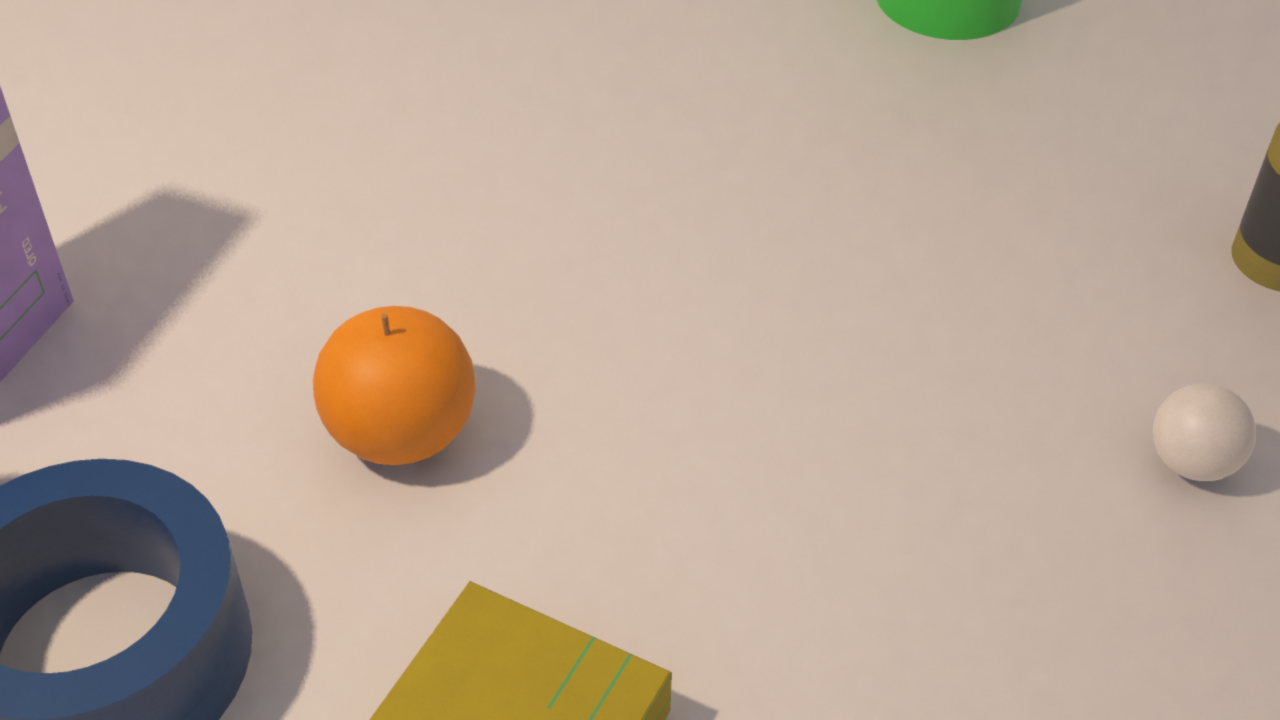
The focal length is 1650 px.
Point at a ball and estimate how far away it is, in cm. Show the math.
Pixel: (1204, 432)
Edge pixels: (1153, 432), (1255, 432)
Span in the image = 1255 - 1153 = 102 px
Real span ≈ 3.9 cm
Distance from the camera = focal length × real span / span in the image = 1650 × 3.9 / 102 = 63.1 cm
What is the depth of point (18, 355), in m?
0.717
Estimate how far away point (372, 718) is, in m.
0.571
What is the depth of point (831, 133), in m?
0.832
